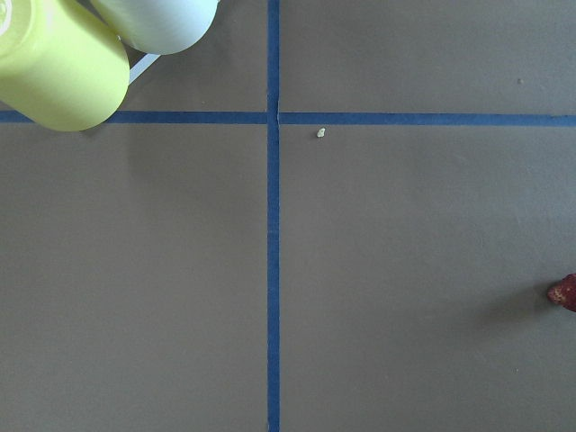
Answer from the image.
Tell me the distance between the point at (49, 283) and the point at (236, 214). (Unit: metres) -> 0.16 m
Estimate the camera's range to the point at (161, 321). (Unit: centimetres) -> 34 cm
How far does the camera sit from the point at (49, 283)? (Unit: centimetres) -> 34 cm
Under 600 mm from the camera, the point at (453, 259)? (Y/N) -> Y
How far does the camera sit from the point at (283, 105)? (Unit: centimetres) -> 34 cm
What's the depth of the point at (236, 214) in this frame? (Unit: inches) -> 13 in
